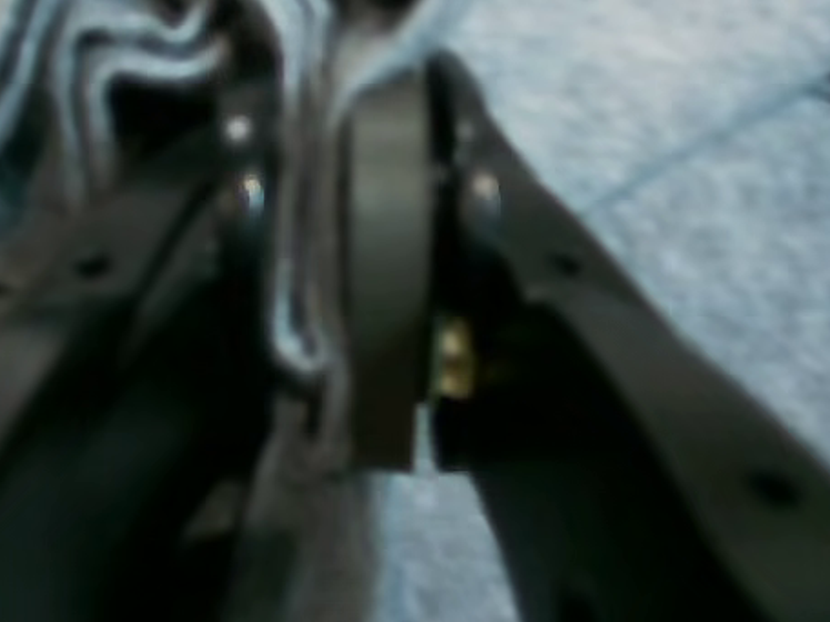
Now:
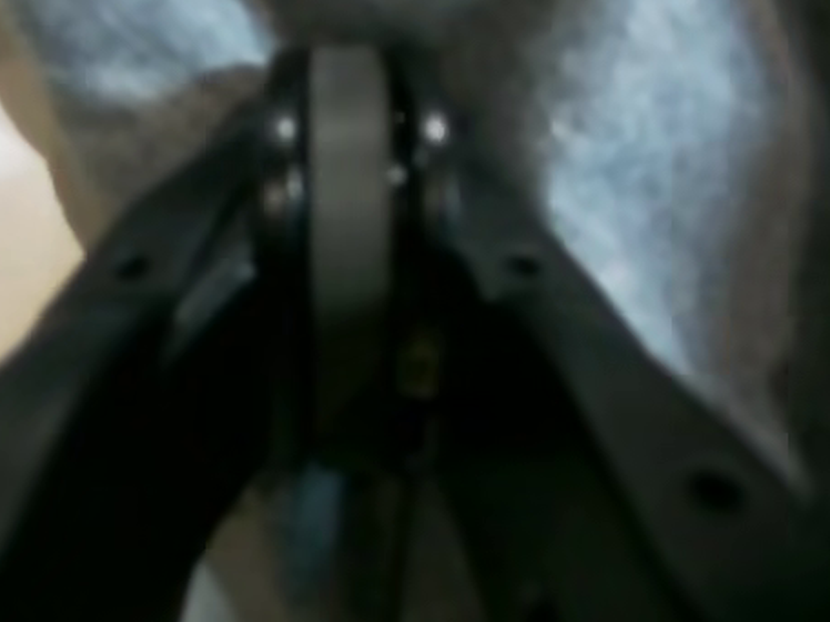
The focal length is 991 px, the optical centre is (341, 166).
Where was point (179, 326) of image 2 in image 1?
on the gripper
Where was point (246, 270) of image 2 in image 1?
on the gripper
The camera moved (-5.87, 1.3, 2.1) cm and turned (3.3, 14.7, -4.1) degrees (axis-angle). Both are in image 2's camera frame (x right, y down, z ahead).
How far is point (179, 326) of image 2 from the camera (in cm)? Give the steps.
Same point in image 1: it moves with the camera, so can't triangulate
Depth ≈ 8.2 cm
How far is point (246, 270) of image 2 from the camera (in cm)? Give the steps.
Same point in image 1: it moves with the camera, so can't triangulate
Depth ≈ 9.0 cm
